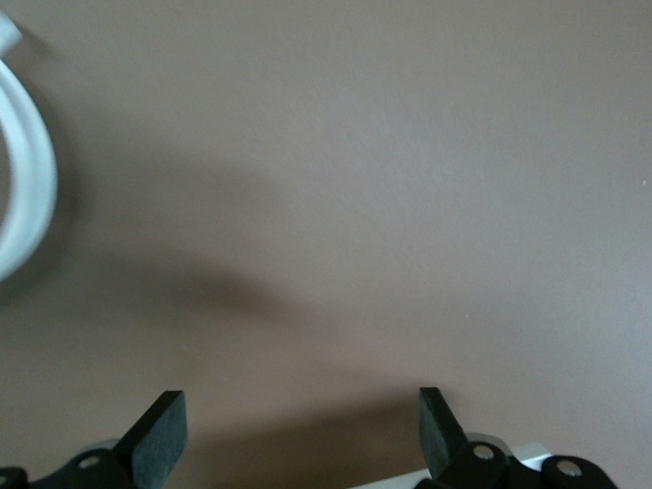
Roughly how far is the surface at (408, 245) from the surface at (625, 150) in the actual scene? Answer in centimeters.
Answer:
17.0
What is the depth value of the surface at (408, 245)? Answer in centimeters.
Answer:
26.1
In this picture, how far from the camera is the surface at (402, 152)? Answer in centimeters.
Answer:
24.6
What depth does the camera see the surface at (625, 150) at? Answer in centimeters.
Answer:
27.5
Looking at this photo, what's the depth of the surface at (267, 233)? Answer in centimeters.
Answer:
24.2
